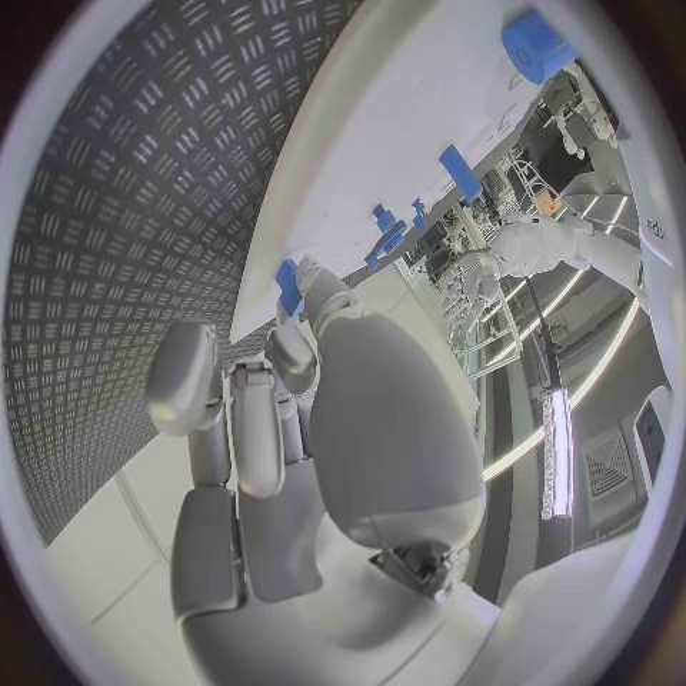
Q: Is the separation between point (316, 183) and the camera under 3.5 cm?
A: no
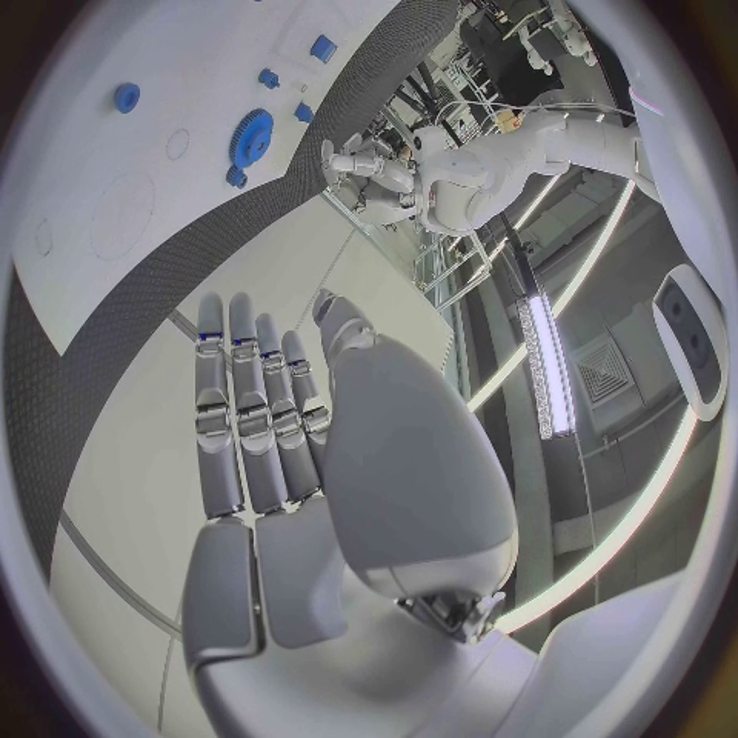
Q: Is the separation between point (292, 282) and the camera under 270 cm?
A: yes
